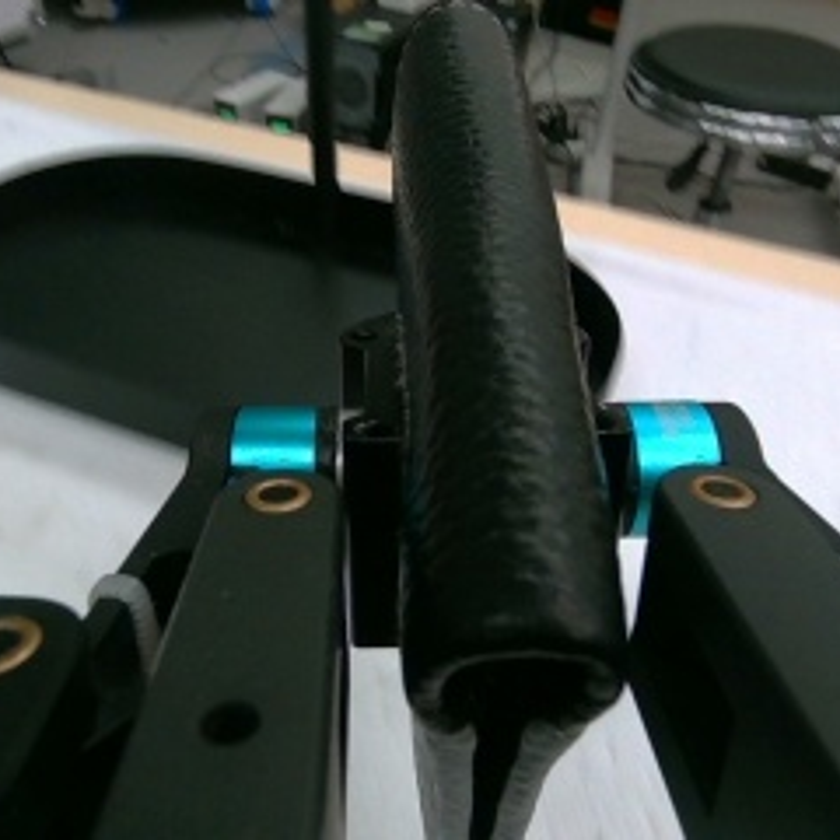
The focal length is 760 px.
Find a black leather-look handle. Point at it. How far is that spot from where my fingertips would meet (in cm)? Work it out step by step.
Where the fingertips would meet: pixel (454, 463), depth ~ 11.2 cm
Black leather-look handle: pixel (512, 589), depth ~ 6.6 cm
Forward = object depth - fingertip depth = 6.6 - 11.2 = -4.6 cm
Right of the fingertips ~ 0.1 cm
Down from the fingertips ~ 0.8 cm
Total distance = sqrt(forward**2 + right**2 + down**2) = sqrt((-4.6)**2 + 0.1**2 + 0.8**2) = 4.7 cm
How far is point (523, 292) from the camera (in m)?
0.089
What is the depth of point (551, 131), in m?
1.927
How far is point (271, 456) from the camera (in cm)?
9.3
